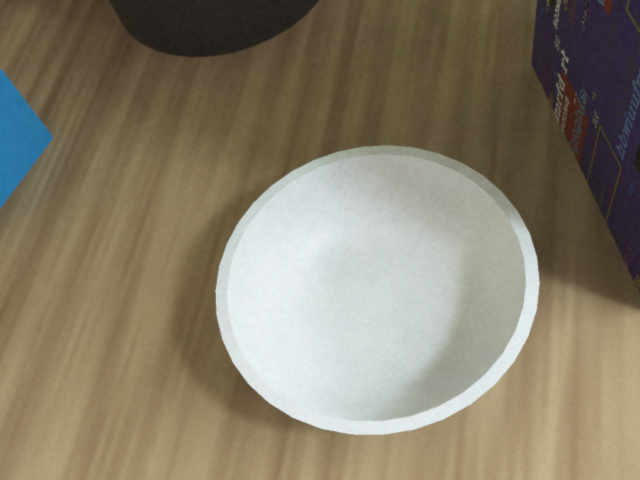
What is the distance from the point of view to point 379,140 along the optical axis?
0.234 metres

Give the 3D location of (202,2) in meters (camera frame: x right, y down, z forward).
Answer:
(-0.039, -0.078, 0.245)

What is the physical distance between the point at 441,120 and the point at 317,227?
57 millimetres

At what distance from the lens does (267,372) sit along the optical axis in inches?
7.15

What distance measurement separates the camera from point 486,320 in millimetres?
188

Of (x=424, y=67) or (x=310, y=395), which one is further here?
(x=424, y=67)

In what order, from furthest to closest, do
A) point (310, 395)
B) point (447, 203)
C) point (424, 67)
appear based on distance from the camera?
point (424, 67)
point (447, 203)
point (310, 395)

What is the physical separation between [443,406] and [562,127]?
0.101 m

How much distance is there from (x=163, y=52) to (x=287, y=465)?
15.8cm

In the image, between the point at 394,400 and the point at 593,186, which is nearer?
the point at 394,400

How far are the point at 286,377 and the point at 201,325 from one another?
0.124 feet

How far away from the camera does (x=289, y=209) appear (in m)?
0.206

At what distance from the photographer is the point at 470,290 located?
0.196m

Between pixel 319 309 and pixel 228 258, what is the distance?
0.029 metres

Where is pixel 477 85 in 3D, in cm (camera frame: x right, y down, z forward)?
(5.0, -4.9, 23.8)

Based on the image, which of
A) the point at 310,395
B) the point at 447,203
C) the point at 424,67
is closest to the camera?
the point at 310,395

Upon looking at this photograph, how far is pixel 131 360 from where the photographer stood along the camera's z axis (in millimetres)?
210

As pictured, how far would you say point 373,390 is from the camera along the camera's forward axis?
187mm

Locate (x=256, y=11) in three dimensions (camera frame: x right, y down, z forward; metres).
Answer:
(-0.022, -0.078, 0.253)

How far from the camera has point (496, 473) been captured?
0.177 meters

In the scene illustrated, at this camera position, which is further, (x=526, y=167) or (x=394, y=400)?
(x=526, y=167)

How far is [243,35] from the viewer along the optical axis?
0.260m

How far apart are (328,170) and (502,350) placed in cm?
6.9
